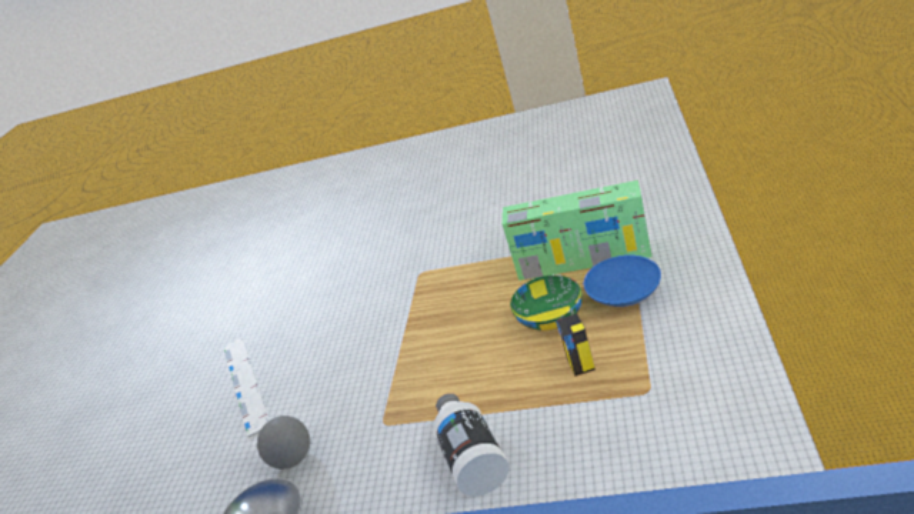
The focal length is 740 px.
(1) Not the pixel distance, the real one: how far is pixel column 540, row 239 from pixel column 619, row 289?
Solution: about 13.4 centimeters
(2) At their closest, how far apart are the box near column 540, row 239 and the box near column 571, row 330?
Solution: about 18.3 centimeters
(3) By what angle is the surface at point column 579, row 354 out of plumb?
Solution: about 1 degree
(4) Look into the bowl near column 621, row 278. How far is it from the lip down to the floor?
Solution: about 2.6 centimeters
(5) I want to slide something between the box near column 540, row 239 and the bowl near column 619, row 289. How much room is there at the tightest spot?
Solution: about 2.2 centimeters
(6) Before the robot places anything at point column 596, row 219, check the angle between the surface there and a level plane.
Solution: about 90 degrees
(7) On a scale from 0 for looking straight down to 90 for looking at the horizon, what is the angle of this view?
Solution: about 57 degrees
